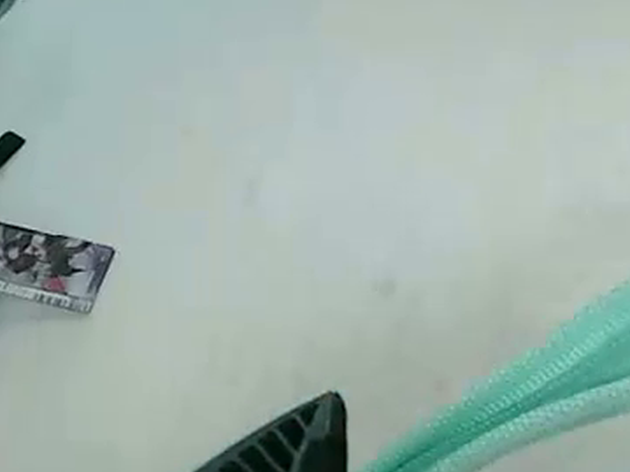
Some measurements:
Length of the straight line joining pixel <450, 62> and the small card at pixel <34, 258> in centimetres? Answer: 31.6 centimetres
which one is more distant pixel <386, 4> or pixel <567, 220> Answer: pixel <386, 4>
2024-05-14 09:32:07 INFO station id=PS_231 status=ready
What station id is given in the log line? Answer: PS_231
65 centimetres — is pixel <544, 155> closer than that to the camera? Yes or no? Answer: yes
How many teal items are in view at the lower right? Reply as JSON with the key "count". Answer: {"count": 1}
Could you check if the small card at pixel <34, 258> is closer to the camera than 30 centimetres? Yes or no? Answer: no
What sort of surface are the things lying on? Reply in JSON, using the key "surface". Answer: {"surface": "plain whitish flat surface"}
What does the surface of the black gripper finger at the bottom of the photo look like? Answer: Ribbed, with a row of slots
